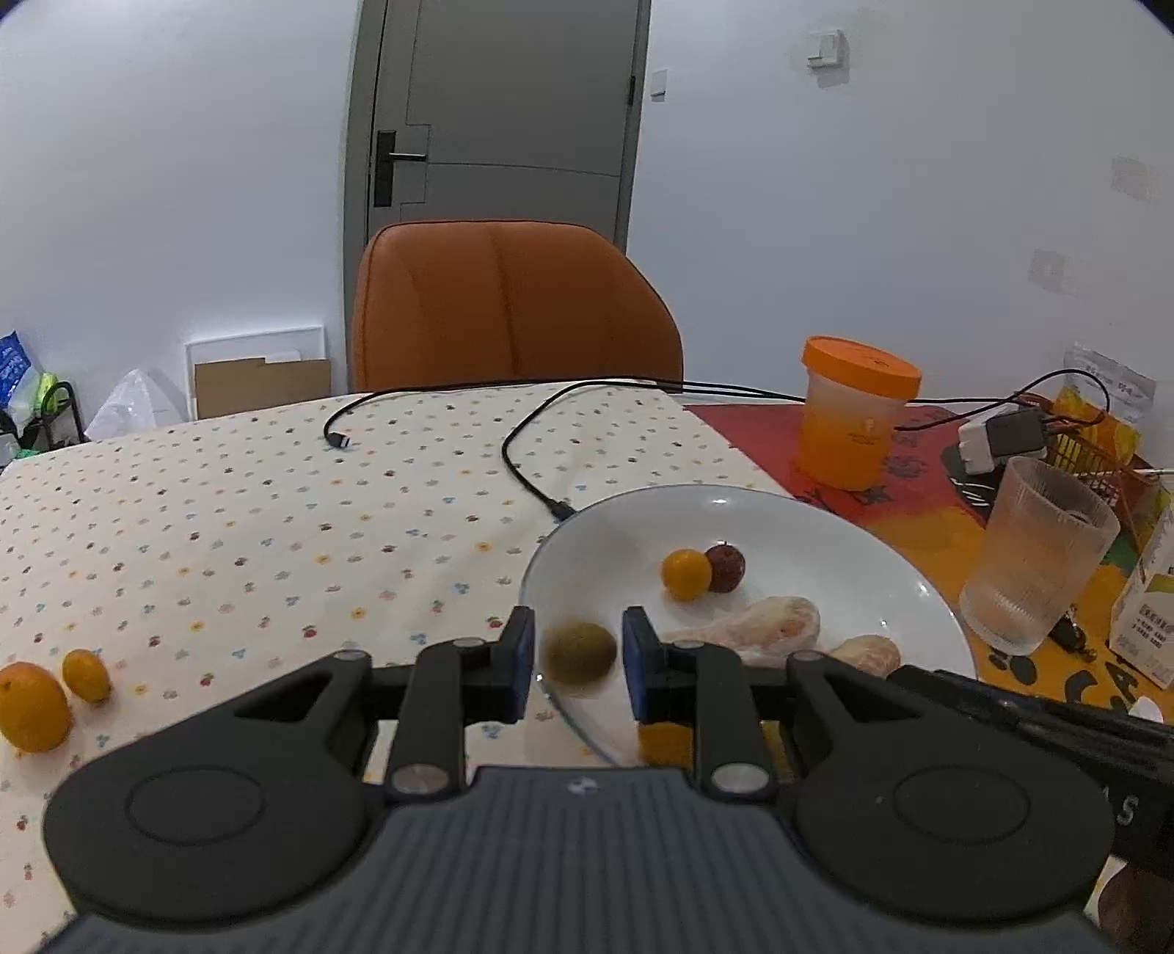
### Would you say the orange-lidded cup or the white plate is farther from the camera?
The orange-lidded cup

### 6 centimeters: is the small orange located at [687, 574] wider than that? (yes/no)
No

